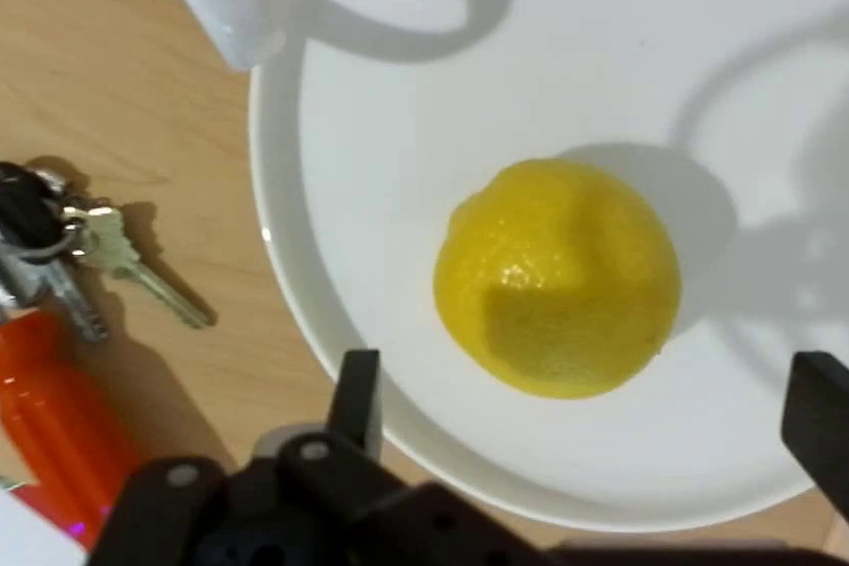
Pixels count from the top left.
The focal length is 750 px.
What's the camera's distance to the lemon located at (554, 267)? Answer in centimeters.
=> 19.7
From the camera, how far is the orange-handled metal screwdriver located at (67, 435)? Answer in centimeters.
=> 21.9
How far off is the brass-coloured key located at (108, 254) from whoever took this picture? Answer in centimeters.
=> 23.1
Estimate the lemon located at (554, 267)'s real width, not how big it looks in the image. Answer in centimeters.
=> 6.8
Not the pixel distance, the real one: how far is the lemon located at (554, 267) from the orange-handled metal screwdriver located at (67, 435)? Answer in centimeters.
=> 15.0
